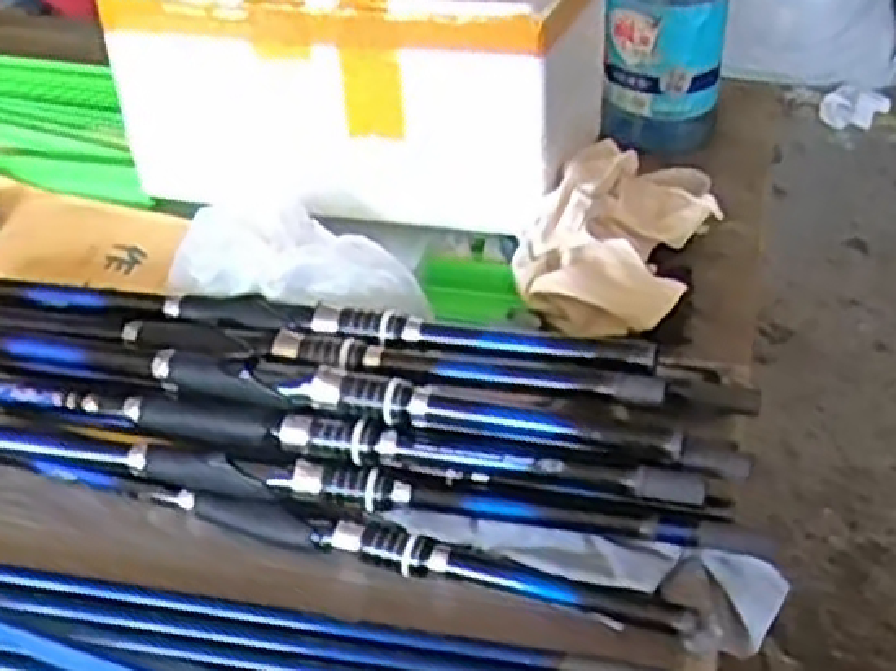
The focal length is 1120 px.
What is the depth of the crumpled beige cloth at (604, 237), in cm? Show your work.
Edge pixels: (658, 168), (572, 336)
Actual size: about 14.3 cm
Apparent size = sqrt((658 - 572)^2 + (336 - 168)^2) = 189 px
Depth = focal length * actual size / apparent size = 1120 * 14.3 / 189 = 84.7 cm
